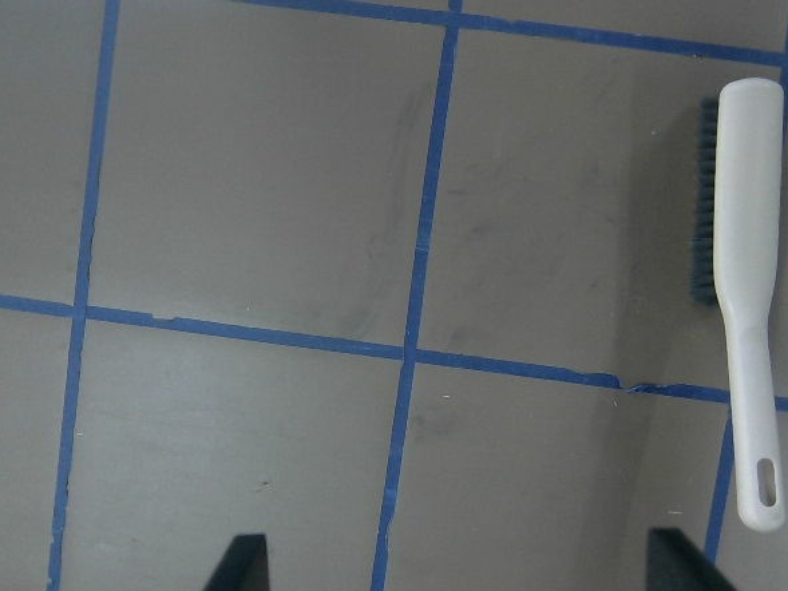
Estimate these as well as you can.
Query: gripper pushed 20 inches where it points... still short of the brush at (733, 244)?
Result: No.
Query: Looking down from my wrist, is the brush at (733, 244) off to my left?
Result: No.
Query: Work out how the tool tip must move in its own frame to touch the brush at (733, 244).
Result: Right by 7.5 inches, up by 3.4 inches and forward by 9.2 inches.
